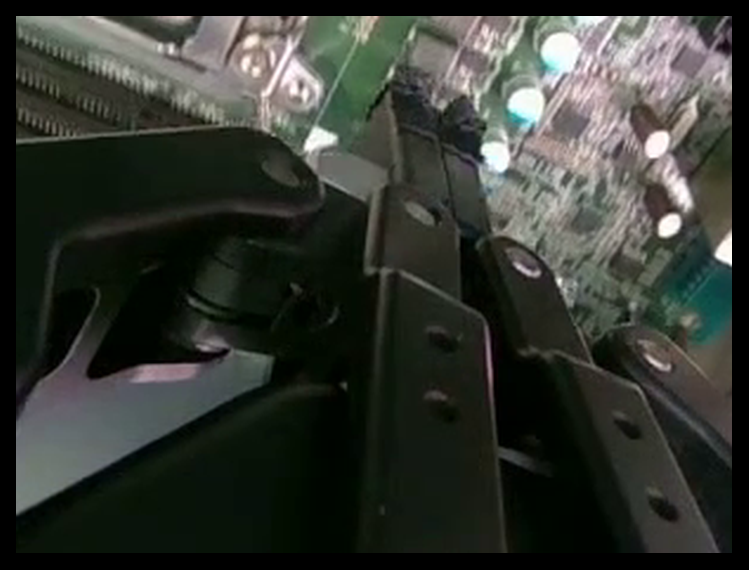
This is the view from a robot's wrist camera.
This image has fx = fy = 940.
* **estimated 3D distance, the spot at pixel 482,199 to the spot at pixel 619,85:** 8.5 centimetres.
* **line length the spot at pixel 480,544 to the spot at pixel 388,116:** 9.0 centimetres.
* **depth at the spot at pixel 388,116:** 14.8 centimetres.
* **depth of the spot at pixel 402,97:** 15.4 centimetres.
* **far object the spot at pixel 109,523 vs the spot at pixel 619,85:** The spot at pixel 619,85.
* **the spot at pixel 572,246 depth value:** 23.3 centimetres.
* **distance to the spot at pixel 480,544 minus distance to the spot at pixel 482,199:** -6.7 centimetres.
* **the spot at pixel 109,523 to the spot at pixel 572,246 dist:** 18.2 centimetres.
